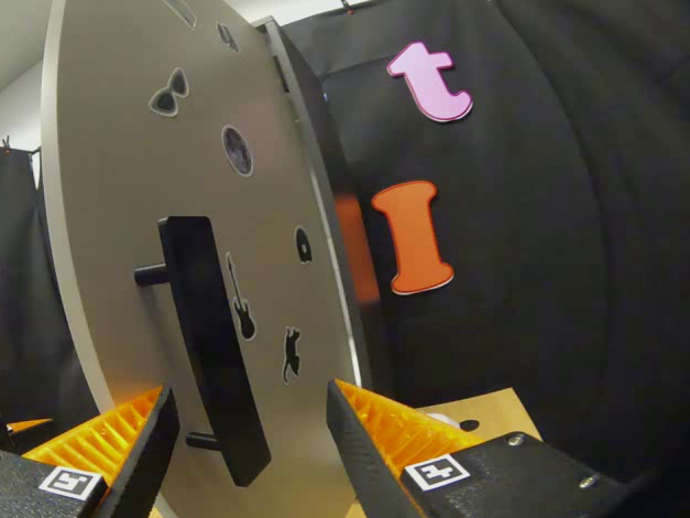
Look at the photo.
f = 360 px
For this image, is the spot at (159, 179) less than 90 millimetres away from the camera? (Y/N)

N

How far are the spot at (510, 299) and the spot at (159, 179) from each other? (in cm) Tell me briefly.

The estimated distance from the spot at (159, 179) to the spot at (510, 299) is 76.8 centimetres.

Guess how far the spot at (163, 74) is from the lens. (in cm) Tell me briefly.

The z-distance from the camera to the spot at (163, 74) is 16.8 centimetres.

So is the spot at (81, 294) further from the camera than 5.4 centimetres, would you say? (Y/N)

Y

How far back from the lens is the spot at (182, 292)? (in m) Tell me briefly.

The z-distance from the camera to the spot at (182, 292) is 0.125 metres.

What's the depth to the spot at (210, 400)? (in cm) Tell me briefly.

The camera is separated from the spot at (210, 400) by 12.8 centimetres.

